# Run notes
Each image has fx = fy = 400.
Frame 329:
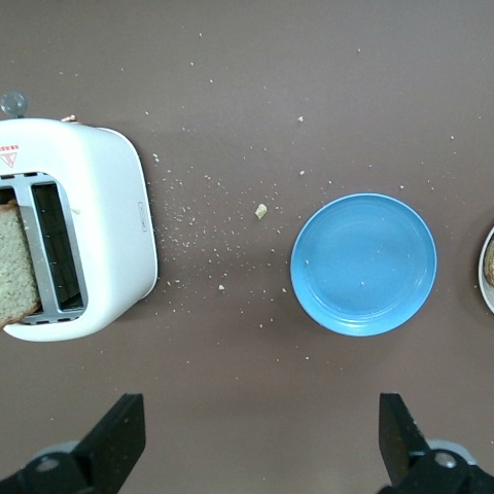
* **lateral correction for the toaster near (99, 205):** left
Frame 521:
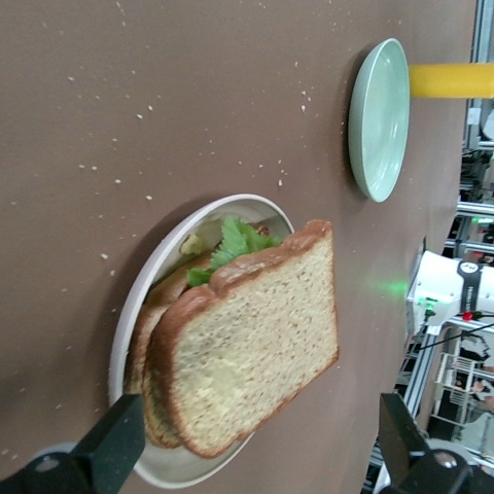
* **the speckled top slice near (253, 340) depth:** 10 inches
